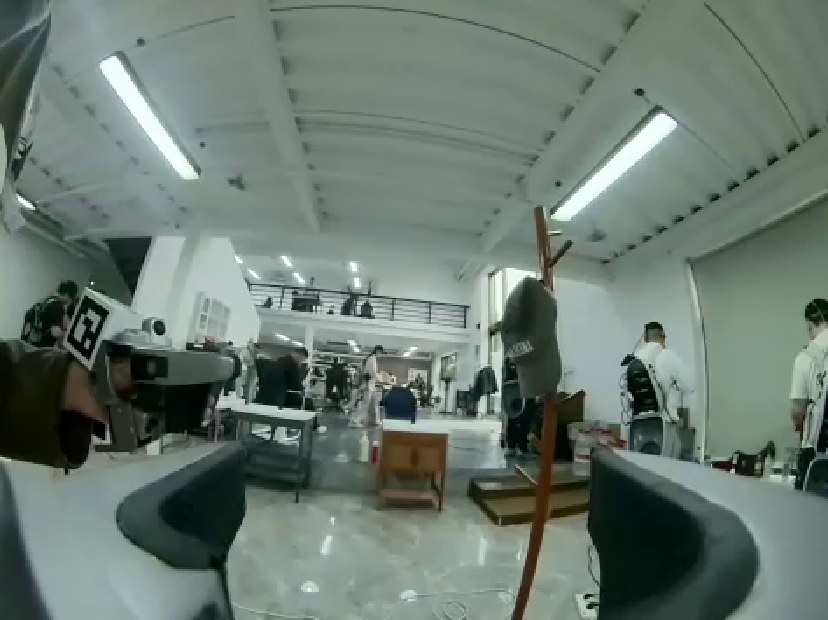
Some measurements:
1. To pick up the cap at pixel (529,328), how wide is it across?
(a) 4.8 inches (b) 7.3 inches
(a) 4.8 inches
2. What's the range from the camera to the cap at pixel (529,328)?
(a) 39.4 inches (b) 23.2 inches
(b) 23.2 inches
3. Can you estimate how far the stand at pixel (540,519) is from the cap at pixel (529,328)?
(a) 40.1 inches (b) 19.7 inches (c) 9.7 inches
(b) 19.7 inches
